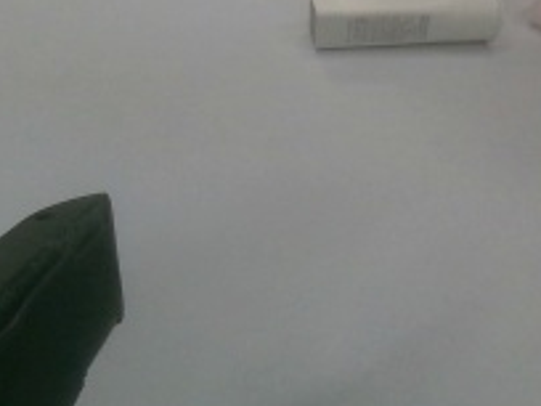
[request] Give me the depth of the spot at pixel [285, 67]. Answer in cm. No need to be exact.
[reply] The spot at pixel [285, 67] sits about 25 cm away.
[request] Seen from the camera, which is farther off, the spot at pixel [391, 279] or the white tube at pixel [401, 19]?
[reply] The white tube at pixel [401, 19].
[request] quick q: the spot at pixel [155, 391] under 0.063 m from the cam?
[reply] No.
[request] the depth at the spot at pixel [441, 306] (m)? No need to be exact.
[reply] Its depth is about 0.17 m.
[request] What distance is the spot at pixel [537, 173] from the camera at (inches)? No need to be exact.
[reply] I'd estimate 8 in.
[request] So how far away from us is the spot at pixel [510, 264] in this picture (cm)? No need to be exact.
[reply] 18 cm.
